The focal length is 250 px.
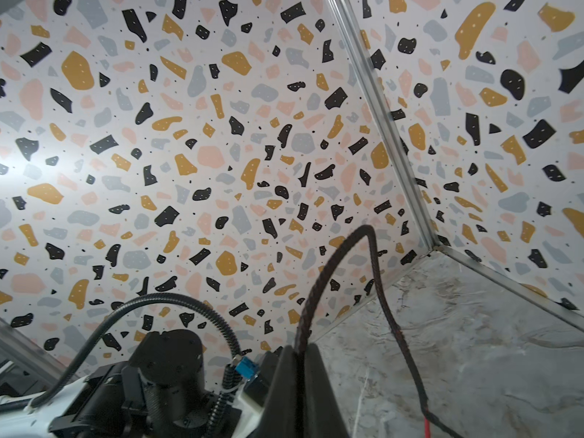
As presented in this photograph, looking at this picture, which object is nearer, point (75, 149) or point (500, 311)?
point (500, 311)

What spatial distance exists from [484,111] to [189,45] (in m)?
0.589

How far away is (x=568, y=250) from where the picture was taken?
0.388 m

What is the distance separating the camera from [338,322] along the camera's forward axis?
716 mm

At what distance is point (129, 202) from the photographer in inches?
23.57

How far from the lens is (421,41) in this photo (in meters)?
0.425

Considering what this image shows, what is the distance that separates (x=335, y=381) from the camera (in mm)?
571

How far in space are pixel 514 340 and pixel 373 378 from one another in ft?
0.899

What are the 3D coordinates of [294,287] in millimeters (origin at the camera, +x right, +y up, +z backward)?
(7, -188, -727)

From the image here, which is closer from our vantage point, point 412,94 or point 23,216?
point 412,94

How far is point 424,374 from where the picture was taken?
479 mm

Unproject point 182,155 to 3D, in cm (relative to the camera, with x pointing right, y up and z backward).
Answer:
(-25.9, 14.2, -59.4)

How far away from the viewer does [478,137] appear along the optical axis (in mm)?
426

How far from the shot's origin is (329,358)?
628mm

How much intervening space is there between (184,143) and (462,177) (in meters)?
0.628

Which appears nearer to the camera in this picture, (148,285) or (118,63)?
(118,63)

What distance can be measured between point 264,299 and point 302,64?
588mm
